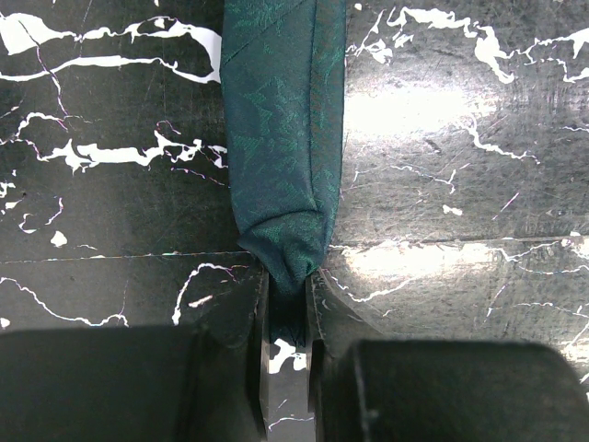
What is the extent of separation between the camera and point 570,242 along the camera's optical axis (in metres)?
0.153

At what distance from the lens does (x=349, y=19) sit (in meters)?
0.133

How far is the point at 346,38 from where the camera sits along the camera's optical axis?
0.439ft

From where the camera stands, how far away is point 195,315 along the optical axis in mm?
159

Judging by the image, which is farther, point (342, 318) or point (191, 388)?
point (342, 318)

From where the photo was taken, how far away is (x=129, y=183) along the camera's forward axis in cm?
14.6

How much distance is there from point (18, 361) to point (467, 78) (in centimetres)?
15.6

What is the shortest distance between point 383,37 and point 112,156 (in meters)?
0.115

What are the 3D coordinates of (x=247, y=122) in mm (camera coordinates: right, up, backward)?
(-18, 37, -131)

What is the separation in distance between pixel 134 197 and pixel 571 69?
17.9 cm

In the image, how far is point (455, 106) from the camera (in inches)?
5.51

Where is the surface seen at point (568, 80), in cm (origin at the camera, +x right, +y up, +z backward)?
(10.6, 5.6, -13.8)

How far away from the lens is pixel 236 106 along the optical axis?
0.130m

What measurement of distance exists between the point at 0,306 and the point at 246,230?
0.386ft

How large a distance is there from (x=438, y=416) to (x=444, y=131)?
0.439 ft

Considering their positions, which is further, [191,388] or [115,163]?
[115,163]

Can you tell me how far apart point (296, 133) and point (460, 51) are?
0.232 ft

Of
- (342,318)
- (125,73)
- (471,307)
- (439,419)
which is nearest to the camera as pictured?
(439,419)

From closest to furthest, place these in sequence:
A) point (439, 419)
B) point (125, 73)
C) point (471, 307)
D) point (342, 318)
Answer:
point (439, 419), point (342, 318), point (125, 73), point (471, 307)

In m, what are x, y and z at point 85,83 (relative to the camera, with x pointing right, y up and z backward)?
(-0.081, 0.054, -0.137)

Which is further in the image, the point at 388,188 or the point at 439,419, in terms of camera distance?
the point at 388,188

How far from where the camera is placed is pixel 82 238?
0.494 feet

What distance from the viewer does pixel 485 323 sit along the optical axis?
16.1 centimetres
